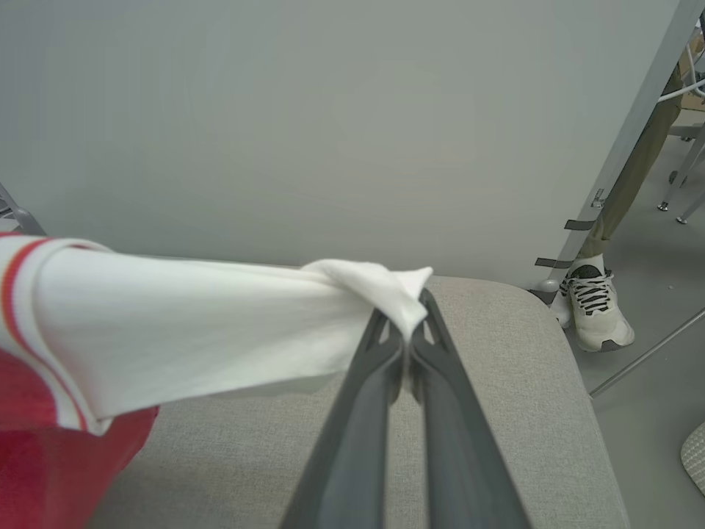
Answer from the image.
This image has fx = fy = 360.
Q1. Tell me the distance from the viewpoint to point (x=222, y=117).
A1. 59.3 centimetres

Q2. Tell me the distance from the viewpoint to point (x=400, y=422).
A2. 35.8 centimetres

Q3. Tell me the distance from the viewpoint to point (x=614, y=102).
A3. 43.2 centimetres

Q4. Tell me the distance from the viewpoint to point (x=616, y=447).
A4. 67.9 centimetres

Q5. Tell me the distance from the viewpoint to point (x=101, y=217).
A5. 83.2 centimetres

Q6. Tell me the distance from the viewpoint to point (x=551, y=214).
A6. 57.0 centimetres

